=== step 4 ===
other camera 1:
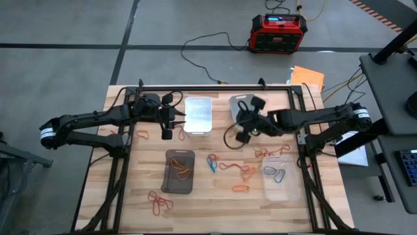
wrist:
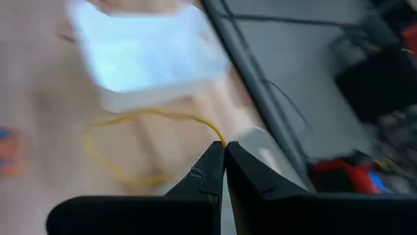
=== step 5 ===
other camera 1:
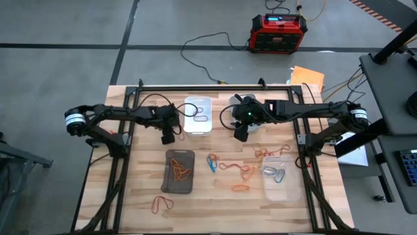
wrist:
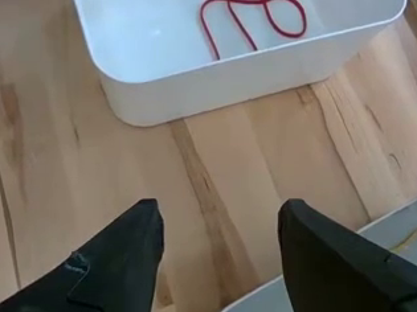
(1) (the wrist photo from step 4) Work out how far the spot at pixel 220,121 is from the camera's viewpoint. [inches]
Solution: ~15.4 in
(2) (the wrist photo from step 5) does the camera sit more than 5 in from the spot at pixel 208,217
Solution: yes
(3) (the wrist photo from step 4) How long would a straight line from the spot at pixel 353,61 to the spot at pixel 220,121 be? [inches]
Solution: ~121.6 in
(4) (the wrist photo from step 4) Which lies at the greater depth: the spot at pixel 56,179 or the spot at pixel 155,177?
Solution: the spot at pixel 155,177
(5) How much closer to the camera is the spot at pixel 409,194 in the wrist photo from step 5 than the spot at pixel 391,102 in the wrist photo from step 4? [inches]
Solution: 67.3 in
